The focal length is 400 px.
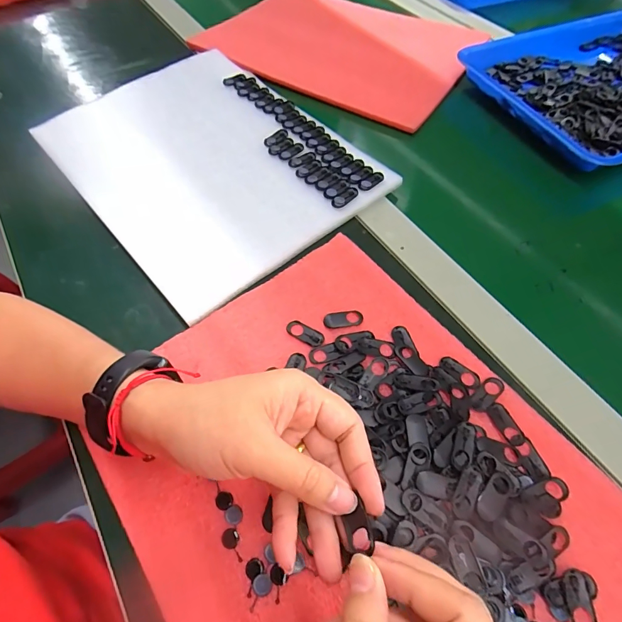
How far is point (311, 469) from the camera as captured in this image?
0.20 m

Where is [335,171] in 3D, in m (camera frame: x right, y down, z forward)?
(0.026, -0.145, 0.410)

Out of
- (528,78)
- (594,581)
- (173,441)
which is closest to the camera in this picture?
(173,441)

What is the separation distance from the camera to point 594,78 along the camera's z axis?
20.28 inches

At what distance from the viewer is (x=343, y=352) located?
0.31 metres

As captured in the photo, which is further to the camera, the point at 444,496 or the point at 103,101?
the point at 103,101

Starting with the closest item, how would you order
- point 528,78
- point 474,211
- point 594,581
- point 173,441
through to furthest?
point 173,441 → point 594,581 → point 528,78 → point 474,211

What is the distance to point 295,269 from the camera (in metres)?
0.35

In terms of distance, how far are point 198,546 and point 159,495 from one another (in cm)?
4.1

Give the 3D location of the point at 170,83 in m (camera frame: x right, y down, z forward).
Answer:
(-0.174, -0.282, 0.491)

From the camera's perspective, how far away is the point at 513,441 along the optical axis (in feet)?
0.89

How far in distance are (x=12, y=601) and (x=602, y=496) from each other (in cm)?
34.7

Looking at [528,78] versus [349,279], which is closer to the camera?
[349,279]

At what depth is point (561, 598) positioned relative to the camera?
0.22 meters

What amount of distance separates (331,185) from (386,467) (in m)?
0.27

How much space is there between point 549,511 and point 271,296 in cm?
24.5

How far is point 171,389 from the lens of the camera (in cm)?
21.6

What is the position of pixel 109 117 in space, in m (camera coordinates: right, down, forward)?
(-0.230, -0.221, 0.452)

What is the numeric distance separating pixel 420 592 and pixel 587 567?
0.14 m

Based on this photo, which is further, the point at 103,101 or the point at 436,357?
the point at 103,101

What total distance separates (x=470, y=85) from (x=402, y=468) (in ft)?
1.75

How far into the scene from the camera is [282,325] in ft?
1.05

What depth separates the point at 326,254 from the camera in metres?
0.36
